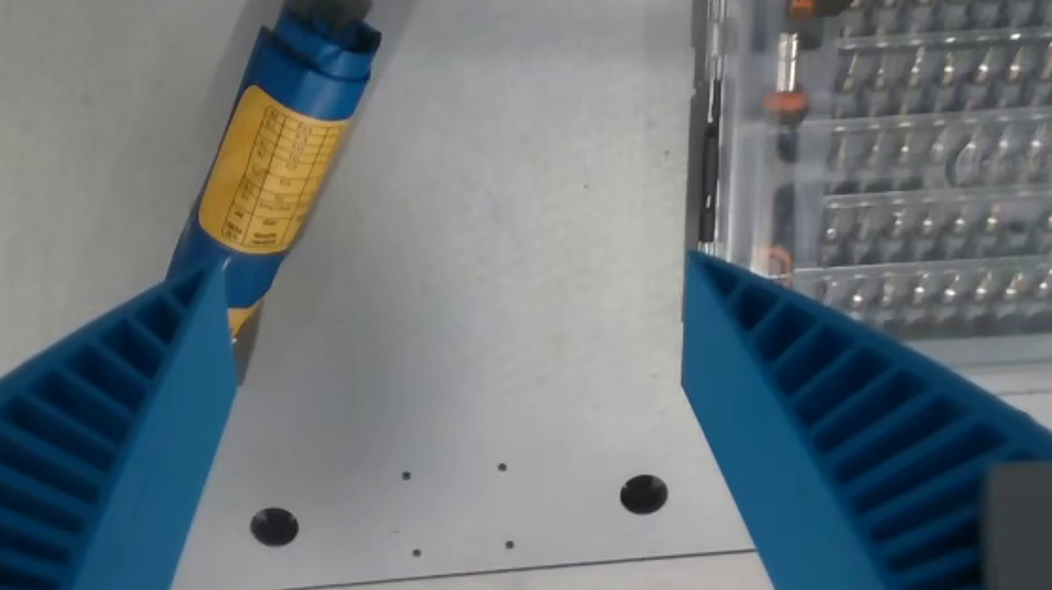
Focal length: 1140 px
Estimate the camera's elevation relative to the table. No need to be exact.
~35 cm
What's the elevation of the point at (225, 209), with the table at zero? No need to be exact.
~3 cm
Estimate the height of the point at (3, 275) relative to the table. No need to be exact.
~0 cm
